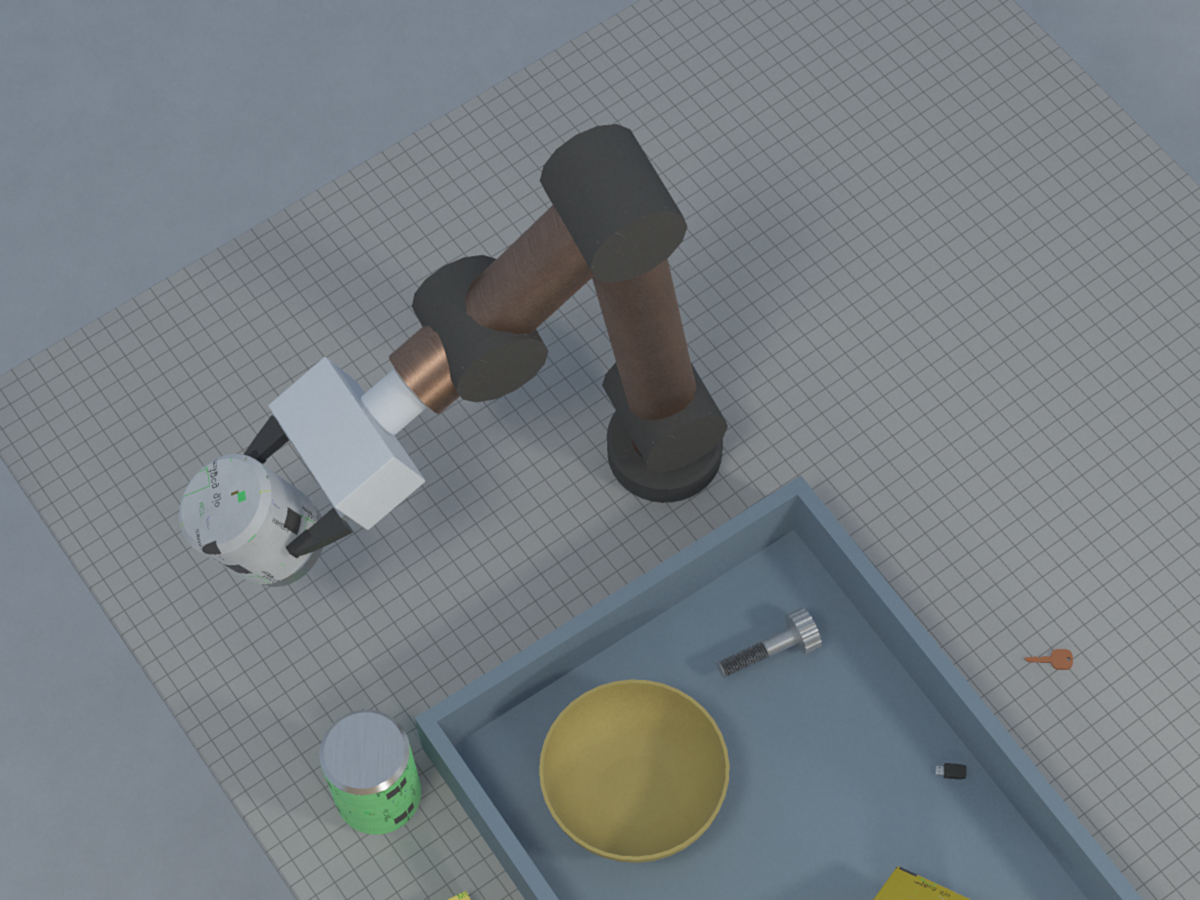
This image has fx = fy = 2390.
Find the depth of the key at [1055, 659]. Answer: 2.09 m
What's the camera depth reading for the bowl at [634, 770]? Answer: 2.05 m
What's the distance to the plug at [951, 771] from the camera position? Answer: 2.04 m
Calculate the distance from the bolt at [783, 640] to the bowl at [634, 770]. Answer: 0.17 m
